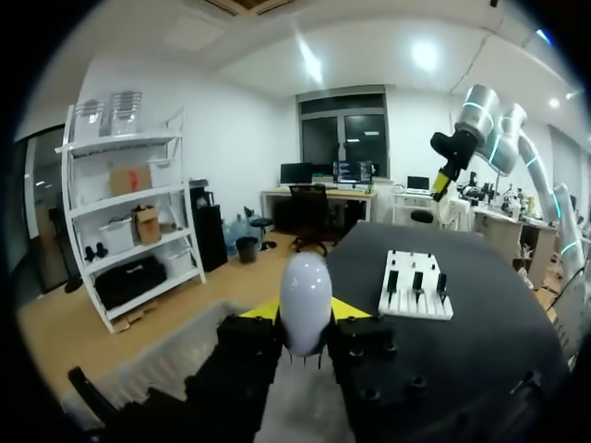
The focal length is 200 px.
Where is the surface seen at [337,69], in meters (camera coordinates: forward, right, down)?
(2.050, 0.468, -2.195)

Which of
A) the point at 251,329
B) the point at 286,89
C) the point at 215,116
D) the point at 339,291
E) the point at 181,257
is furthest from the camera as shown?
the point at 286,89

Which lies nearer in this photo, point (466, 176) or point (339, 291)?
point (339, 291)

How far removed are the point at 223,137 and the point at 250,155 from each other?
553 mm

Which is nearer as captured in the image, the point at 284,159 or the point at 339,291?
the point at 339,291

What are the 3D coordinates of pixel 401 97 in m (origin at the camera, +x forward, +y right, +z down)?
(2.342, 1.566, -2.075)

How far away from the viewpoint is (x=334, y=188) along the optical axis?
9.145 feet

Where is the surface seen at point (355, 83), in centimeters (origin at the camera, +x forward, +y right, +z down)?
(245.5, 84.0, -231.2)

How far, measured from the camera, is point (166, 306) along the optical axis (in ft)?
4.21

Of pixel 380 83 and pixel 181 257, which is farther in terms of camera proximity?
pixel 380 83

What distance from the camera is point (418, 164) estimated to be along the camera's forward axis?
2524 millimetres

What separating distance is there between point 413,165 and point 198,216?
118.32 inches

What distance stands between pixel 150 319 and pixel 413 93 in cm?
434.6

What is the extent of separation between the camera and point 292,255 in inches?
94.77

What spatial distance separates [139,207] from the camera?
44.29 inches

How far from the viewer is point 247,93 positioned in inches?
94.89

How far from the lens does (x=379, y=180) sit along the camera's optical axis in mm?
2785

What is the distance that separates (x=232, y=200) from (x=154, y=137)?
1.45 meters

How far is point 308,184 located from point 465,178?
2559mm

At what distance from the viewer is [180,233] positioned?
4.852 feet

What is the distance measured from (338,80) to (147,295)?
367.2 cm

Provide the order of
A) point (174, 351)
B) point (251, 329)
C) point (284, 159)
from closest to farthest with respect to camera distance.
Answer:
point (251, 329)
point (174, 351)
point (284, 159)

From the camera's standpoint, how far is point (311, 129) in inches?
131.47
